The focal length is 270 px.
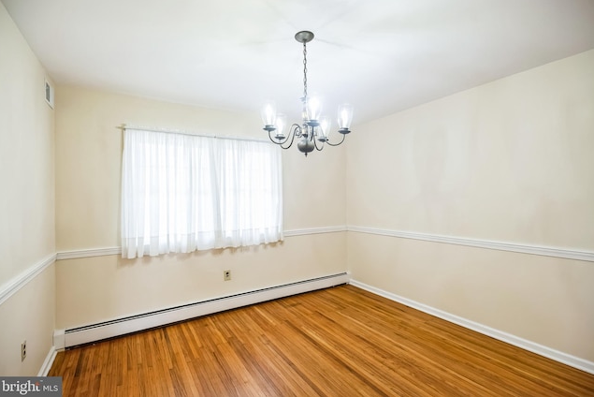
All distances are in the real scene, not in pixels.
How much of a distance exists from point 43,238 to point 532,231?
419 cm

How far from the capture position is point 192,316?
124 inches

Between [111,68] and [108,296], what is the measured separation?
2.15 m

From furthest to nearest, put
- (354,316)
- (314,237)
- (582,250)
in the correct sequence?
(314,237) → (354,316) → (582,250)

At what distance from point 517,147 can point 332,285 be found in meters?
2.91

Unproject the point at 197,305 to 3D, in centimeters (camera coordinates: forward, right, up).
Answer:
(319, -115, -124)

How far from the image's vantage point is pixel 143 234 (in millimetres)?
2900

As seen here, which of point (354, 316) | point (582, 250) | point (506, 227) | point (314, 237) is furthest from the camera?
point (314, 237)

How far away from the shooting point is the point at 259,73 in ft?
8.06

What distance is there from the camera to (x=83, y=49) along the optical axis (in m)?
2.01

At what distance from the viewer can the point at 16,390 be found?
1.56 metres

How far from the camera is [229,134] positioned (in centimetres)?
344

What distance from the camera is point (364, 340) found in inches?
104

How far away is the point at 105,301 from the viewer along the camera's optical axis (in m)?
2.75

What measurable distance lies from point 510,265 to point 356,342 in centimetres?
163

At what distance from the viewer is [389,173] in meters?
3.76

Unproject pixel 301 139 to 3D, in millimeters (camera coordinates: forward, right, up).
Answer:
(2044, 35, 443)

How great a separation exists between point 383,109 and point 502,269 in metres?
2.20

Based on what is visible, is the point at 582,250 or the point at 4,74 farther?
the point at 582,250

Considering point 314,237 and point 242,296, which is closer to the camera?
point 242,296

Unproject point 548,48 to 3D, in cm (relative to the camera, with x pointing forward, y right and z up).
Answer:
(210, 192, 115)

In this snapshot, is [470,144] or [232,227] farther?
[232,227]

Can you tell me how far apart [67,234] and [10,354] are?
4.13 ft
